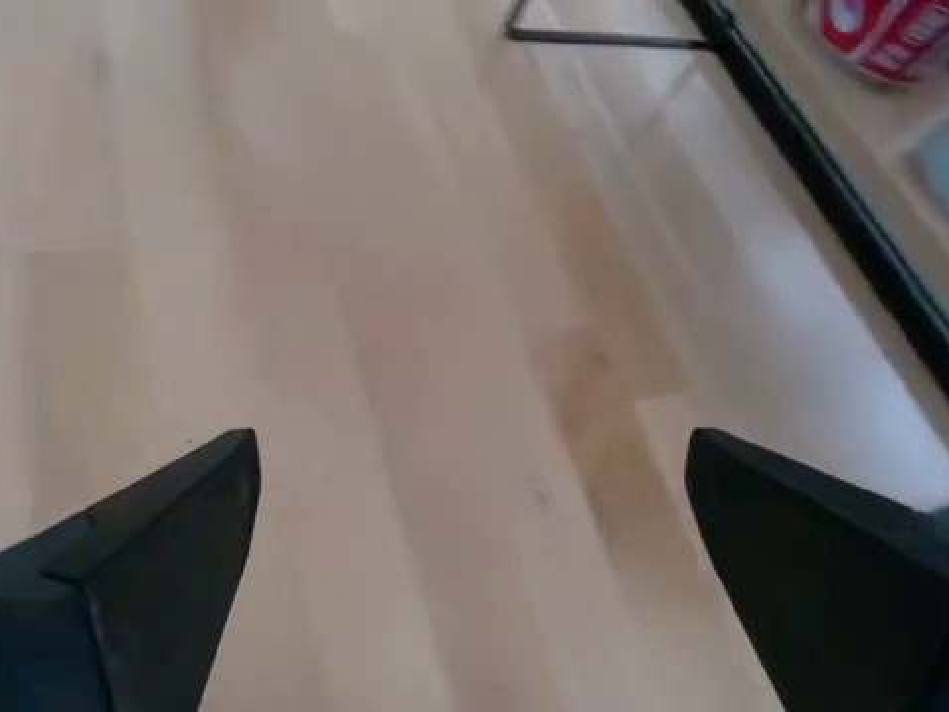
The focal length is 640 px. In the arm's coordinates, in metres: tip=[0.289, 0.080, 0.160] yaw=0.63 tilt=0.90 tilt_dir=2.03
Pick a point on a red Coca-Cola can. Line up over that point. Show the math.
Red Coca-Cola can: pixel (894, 38)
Where the gripper would land: (348, 606)
Error right in the picture ≈ 0.185 m
Error up in the picture ≈ 0.193 m
Picture right, in the arm's axes = (cos(yaw), sin(yaw)) = (cos(0.63), sin(0.63)) = (0.808, 0.589)
Picture up, in the arm's axes = (-sin(yaw), cos(yaw)) = (-0.589, 0.808)
Move = error right * picture right + error up * picture up = 0.185 * (0.808, 0.589) + 0.193 * (-0.589, 0.808) = (0.036, 0.265) m
Target = tip + move = (0.289, 0.080) + (0.036, 0.265) = (0.325, 0.345) m
Length of the move = sqrt(0.036^2 + 0.265^2) = 0.267 m
Already lined up (within 0.02 m)? 0.267 >= 0.02, so no
